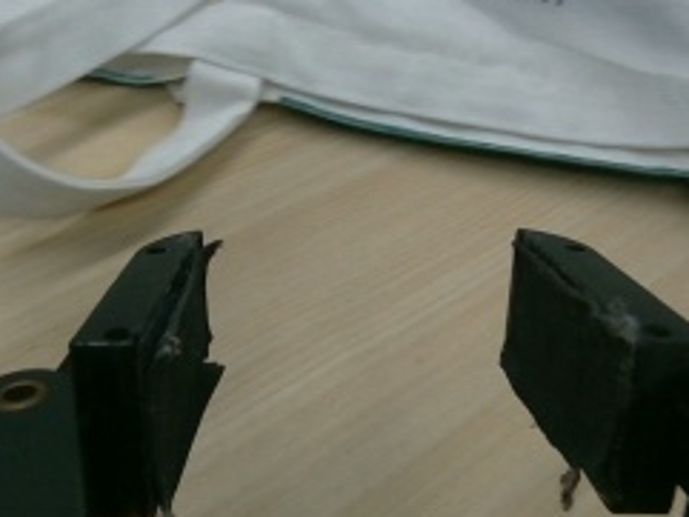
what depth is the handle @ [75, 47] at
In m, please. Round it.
0.20 m
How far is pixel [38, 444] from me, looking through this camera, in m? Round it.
0.06 m
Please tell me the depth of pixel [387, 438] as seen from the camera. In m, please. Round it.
0.16 m
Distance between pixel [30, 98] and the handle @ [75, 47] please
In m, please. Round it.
0.02 m
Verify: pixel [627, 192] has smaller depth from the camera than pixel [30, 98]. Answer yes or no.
no
